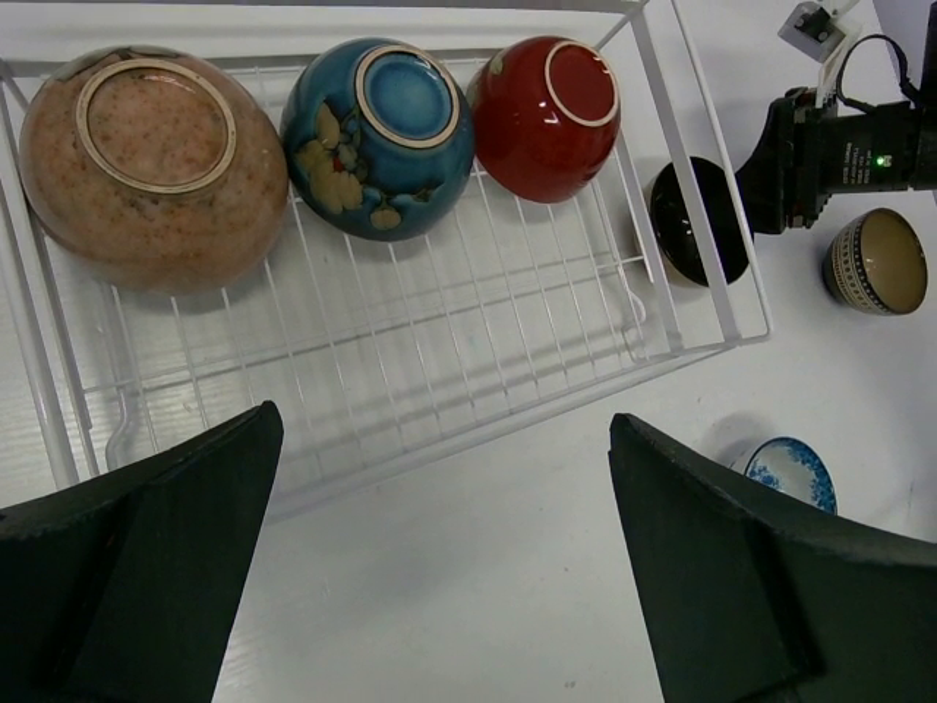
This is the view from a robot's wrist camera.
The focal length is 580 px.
fingertips → the red-outside bowl at (545, 95) (cm): 28.6
the blue-glazed bowl at (375, 131) approach depth from fingertips (cm): 20.5
fingertips to the dish rack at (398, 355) along approach axis (cm): 18.0
lateral gap from the jaws to the blue-glazed bowl at (375, 131) (cm): left by 4.5
the dish rack lateral side vs the fingertips: left
